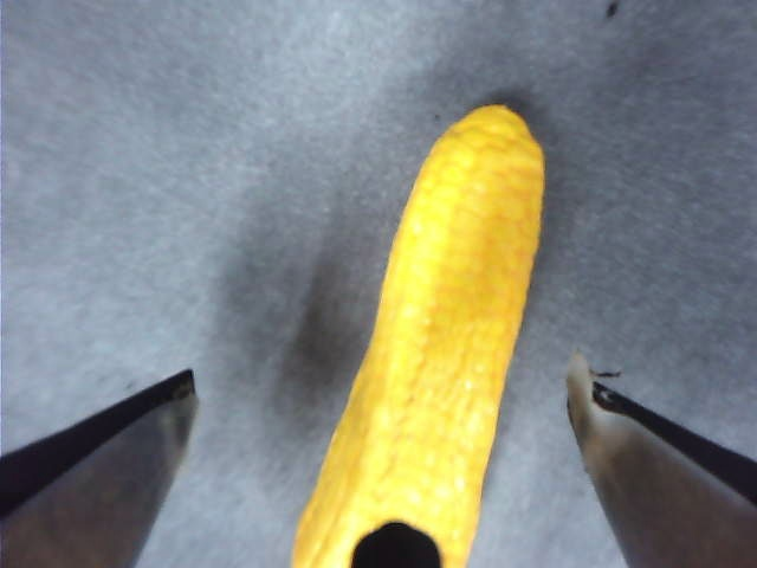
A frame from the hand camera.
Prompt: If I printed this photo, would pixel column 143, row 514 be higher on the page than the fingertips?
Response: no

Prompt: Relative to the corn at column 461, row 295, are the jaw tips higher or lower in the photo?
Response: lower

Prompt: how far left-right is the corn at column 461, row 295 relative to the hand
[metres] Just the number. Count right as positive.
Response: 0.016

